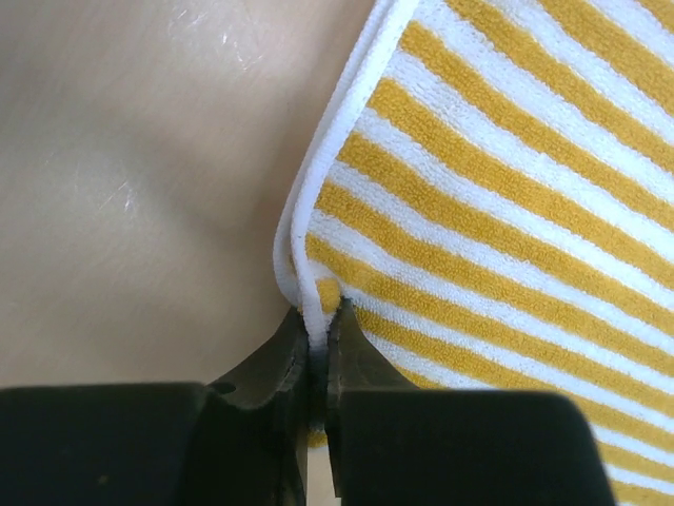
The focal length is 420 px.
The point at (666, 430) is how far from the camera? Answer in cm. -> approx. 19.1 centimetres
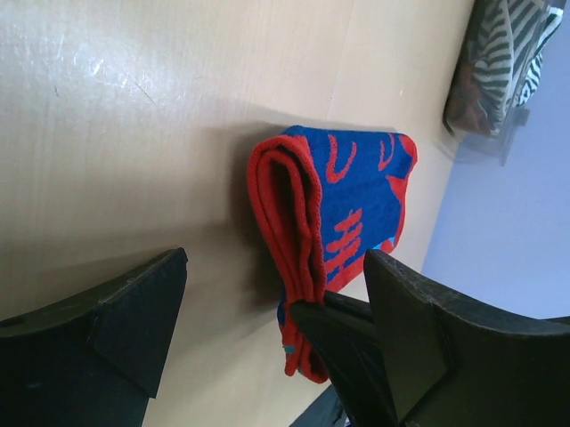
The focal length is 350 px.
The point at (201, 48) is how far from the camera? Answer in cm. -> approx. 13.0 centimetres
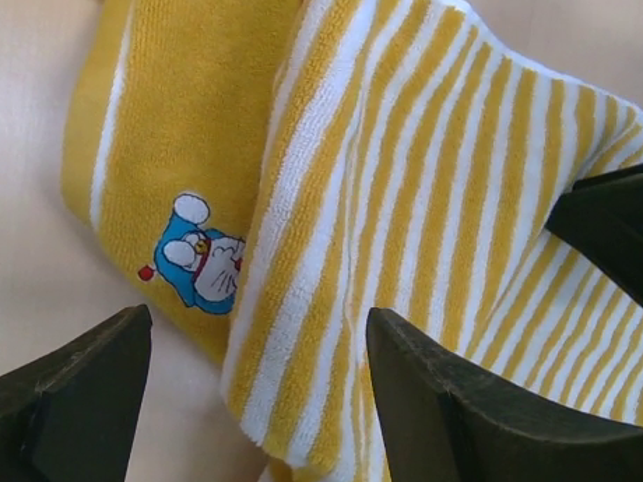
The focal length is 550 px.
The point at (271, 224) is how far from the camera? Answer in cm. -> approx. 17.1 centimetres
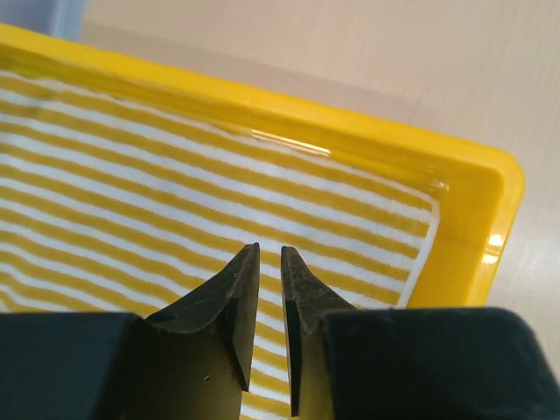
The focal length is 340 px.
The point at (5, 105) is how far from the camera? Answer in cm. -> approx. 22.8 centimetres
